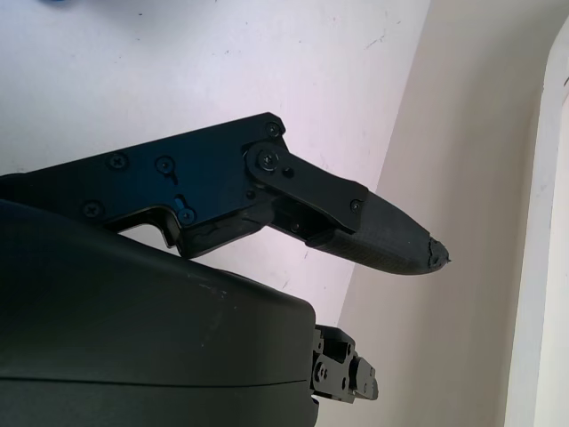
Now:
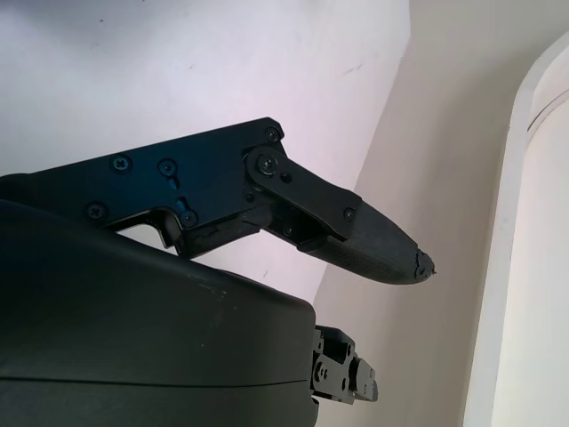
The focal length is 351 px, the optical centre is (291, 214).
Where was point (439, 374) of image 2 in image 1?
[477, 345]
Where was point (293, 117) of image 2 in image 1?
[322, 97]
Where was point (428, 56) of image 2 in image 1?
[451, 19]
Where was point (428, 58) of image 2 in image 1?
[451, 21]
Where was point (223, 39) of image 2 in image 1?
[253, 23]
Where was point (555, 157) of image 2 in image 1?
out of view
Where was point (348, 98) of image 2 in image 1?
[372, 72]
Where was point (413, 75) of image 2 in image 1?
[436, 41]
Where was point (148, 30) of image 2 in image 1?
[184, 22]
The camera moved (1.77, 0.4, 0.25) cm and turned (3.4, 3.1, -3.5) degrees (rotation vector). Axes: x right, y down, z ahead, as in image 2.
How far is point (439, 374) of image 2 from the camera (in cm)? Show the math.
Same point in image 1: (477, 345)
Lens distortion: small
Corrected for the turn = (477, 345) rotated by (-3.4, -3.1, 3.5) degrees = (449, 376)
Disparity in x = 449 - 439 = 10 px
Pixels from centre = 449 - 291 = 158 px
Depth = (focal length * move right - pixels from centre * move ahead) / disparity = (351 * 1.77 - 158 * 0.25) / 10 = (621.27 - 39.5) / 10 = 581.77 / 10 = 58.2 cm
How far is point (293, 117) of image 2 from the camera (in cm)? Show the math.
Same point in image 1: (322, 97)
Lens distortion: small
Corrected for the turn = (322, 97) rotated by (-3.4, -3.1, 3.5) degrees = (309, 122)
Disparity in x = 309 - 293 = 16 px
Pixels from centre = 309 - 291 = 18 px
Depth = (focal length * move right - pixels from centre * move ahead) / disparity = (351 * 1.77 - 18 * 0.25) / 16 = (621.27 - 4.5) / 16 = 616.77 / 16 = 38.5 cm
